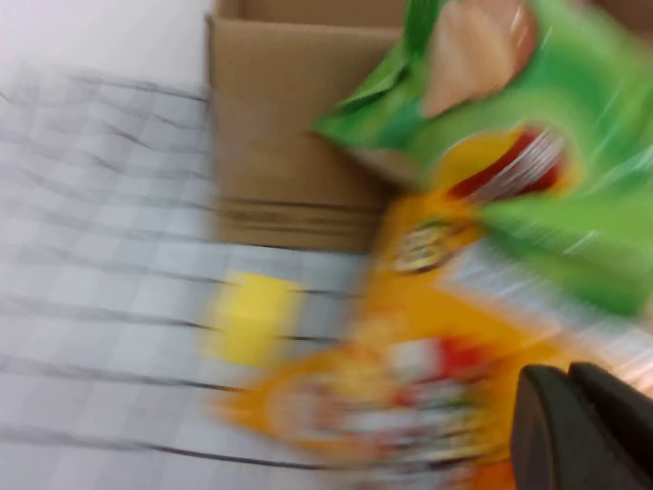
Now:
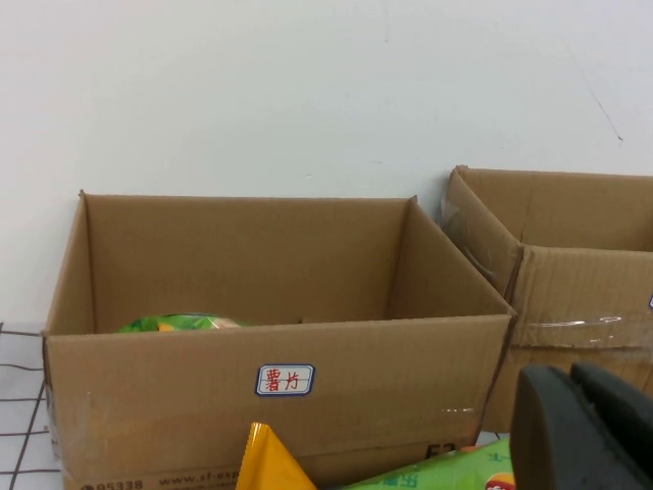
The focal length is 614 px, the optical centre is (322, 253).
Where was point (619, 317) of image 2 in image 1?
out of view
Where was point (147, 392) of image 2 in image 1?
[310, 106]
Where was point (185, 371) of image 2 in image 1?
[353, 85]
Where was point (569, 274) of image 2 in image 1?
out of view
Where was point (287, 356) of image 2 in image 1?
hidden
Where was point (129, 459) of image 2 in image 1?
[281, 187]
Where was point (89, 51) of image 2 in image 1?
out of view
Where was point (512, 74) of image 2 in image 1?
out of view
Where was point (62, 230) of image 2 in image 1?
out of view
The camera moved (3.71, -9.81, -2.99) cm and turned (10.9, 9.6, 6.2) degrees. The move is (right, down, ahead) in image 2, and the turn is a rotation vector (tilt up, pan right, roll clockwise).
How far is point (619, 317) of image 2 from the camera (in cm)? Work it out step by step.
Match in image 1: out of view, so can't triangulate
Depth by eye ≈ 49.4 cm
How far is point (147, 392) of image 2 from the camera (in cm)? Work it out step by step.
Match in image 1: (310, 106)
Lens distortion: small
With the camera's turn undone = (310, 106) rotated by (-10.9, -9.6, -6.2) degrees = (198, 232)
Parallax in y = 232 - 392 = -160 px
Pixels from centre = 232 - 253 = -21 px
Depth = (focal length × move down - pixels from centre × move ahead) / parallax = (614 × (-9.81) - (-21) × (-2.99)) / (-160) = (-6023.34 - 62.79) / (-160) = -6086.13 / (-160) = 38.0 cm
